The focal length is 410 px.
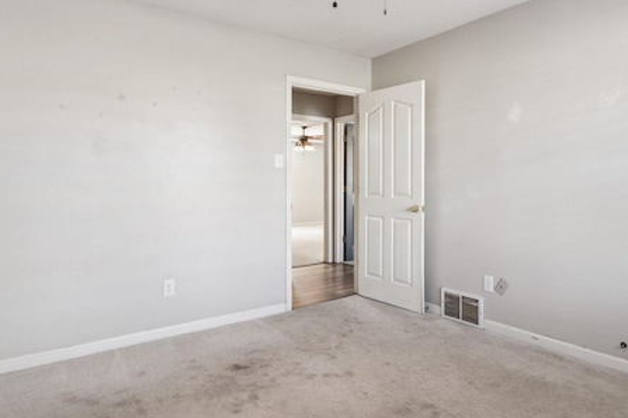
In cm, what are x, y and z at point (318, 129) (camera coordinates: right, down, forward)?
(13, -194, 1000)

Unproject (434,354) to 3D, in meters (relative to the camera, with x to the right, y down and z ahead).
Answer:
(0.85, 1.00, 2.88)

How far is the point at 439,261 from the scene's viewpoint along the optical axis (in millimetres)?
3718

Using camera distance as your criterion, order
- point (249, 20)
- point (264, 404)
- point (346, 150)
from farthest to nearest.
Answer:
point (346, 150) > point (249, 20) > point (264, 404)

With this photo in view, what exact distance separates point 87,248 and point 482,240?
9.69 ft

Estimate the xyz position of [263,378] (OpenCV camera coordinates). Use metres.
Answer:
(-0.29, 1.02, 2.62)

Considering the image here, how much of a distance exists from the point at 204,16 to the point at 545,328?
355cm

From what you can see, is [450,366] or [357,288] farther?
[357,288]

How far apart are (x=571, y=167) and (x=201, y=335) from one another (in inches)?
118

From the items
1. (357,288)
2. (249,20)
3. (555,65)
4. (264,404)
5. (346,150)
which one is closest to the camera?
(264,404)

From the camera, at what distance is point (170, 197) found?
3329 millimetres

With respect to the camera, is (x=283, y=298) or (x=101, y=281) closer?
(x=101, y=281)

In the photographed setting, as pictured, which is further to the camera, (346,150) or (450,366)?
(346,150)

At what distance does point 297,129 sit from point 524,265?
7598 mm

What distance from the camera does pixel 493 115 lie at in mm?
3183

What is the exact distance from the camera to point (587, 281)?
2.66m

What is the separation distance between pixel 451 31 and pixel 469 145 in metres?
1.03

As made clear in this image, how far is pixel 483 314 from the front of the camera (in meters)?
3.33

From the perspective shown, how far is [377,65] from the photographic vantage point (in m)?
4.30

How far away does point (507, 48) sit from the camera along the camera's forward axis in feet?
9.97

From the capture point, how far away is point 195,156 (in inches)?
135

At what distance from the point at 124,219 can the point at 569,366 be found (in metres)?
3.20

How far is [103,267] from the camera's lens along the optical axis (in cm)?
310
